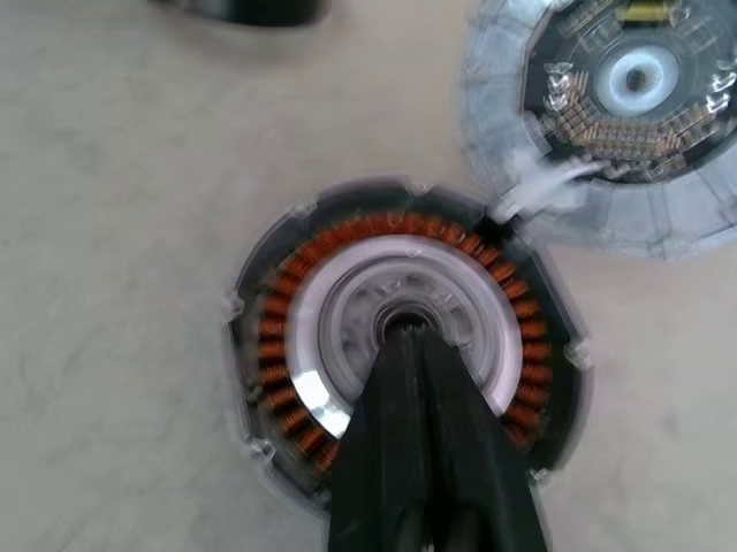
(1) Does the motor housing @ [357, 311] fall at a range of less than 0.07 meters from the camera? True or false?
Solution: false
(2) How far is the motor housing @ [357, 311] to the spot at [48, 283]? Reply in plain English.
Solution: The distance is about 0.093 meters.
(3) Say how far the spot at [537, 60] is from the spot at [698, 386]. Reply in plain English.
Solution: They're about 0.120 meters apart.
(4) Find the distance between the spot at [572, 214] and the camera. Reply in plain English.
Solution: The camera is 0.124 meters from the spot at [572, 214].
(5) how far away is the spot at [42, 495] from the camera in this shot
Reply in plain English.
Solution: I'd say 0.111 meters.
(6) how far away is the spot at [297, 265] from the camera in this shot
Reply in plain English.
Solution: 0.122 meters.
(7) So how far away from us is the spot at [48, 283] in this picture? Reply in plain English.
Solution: Roughly 0.133 meters.
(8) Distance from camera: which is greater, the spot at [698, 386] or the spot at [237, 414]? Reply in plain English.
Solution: The spot at [698, 386] is deeper.
